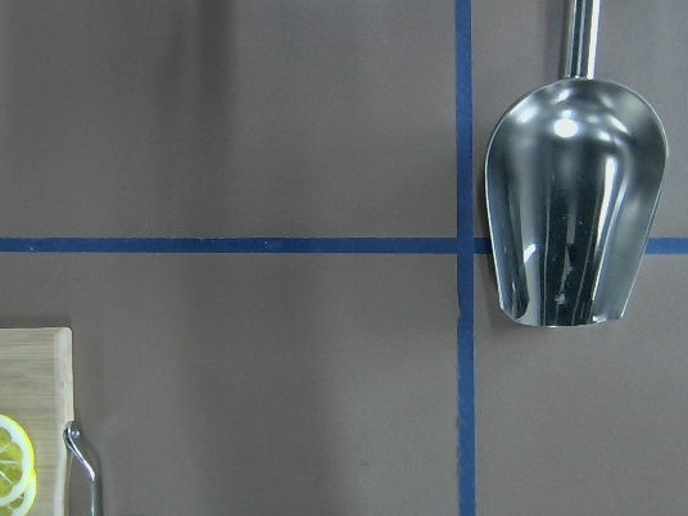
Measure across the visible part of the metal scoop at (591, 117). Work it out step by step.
Actual span ≈ 7.9 cm
Edge pixels: (516, 103), (662, 131)
Apparent span = √((662 - 516)² + (131 - 103)²) = 149 px
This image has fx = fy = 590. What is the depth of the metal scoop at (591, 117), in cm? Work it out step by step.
Distance = focal length × actual span / apparent span = 590 × 7.9 / 149 = 31.3 cm
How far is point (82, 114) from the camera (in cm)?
40.8
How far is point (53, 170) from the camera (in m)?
0.41
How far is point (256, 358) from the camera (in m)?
0.39
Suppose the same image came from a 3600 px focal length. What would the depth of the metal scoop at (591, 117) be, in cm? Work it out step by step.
Distance = focal length × actual span / apparent span = 3600 × 7.9 / 149 = 190.9 cm
